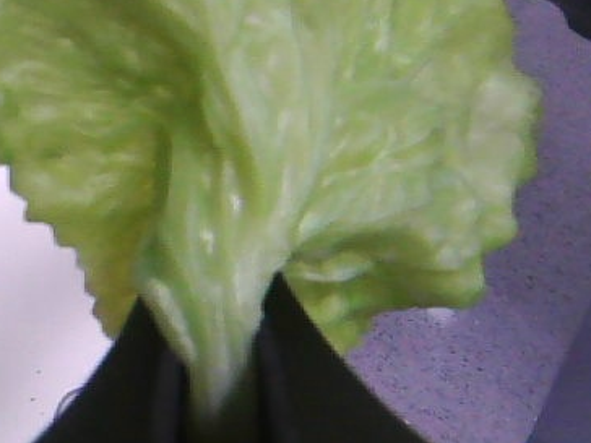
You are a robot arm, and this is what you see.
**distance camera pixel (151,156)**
approx. 109 mm

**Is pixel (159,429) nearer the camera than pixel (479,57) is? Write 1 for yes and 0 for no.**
1

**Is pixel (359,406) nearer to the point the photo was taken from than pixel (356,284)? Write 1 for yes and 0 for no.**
1

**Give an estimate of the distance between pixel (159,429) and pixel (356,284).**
approx. 56 mm

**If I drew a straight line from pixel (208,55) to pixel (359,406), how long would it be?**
approx. 43 mm

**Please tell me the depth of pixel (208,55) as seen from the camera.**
approx. 95 mm

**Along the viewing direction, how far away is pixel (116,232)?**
approx. 113 mm

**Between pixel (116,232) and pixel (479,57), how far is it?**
approx. 58 mm

